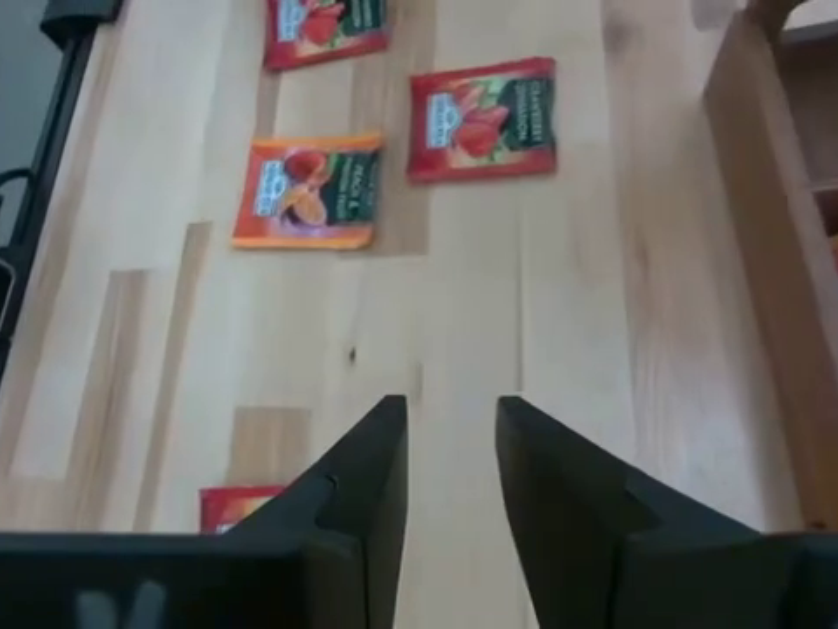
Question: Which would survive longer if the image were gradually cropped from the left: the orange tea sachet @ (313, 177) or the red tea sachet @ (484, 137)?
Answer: the red tea sachet

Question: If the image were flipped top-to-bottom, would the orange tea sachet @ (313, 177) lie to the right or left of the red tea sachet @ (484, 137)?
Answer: left

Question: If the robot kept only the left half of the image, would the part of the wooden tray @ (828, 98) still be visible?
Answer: no

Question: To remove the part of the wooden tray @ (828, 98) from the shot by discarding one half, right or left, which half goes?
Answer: right

